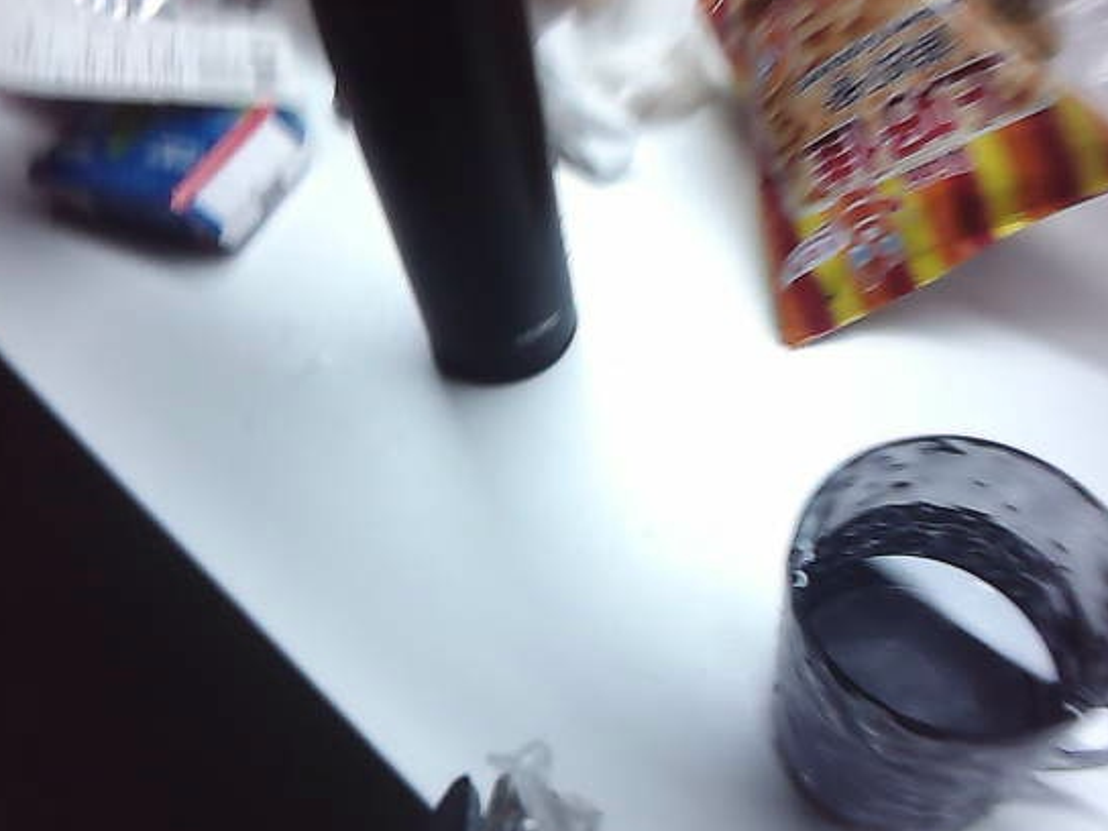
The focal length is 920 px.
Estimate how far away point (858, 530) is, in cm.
26.4
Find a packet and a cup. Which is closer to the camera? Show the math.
Packet: at (919, 137), depth ≈ 35.6 cm
Cup: at (933, 632), depth ≈ 29.5 cm
Depths: 29.5 < 35.6
Closer to the camera: cup
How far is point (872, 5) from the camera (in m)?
0.366
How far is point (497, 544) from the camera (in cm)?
34.1
